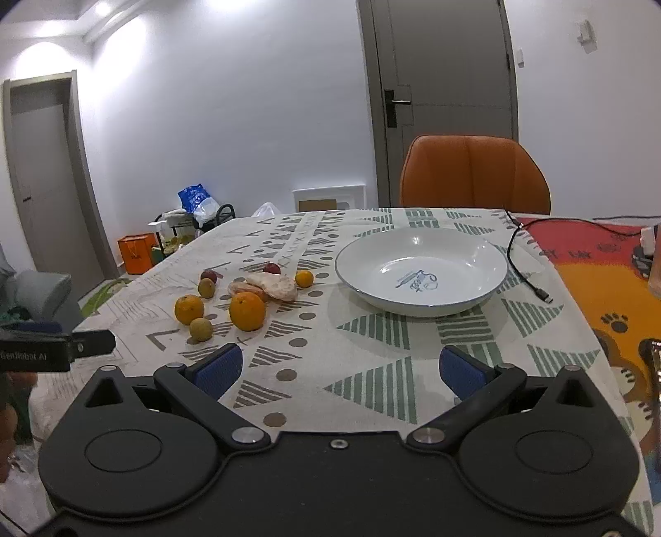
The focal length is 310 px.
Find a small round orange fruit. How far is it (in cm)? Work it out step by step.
Position in the image: (246, 306)
Edges: (247, 292), (247, 331)
Size in pixels = 331 - 292 = 39 px
Physical size ≈ 4.4 cm
Depth = focal length · physical size / size in pixels = 310 · 4.4 / 39 = 35.0 cm
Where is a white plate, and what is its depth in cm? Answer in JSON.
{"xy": [421, 271], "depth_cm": 40.7}
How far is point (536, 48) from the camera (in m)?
0.999
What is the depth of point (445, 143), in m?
0.865
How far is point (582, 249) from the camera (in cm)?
43.1
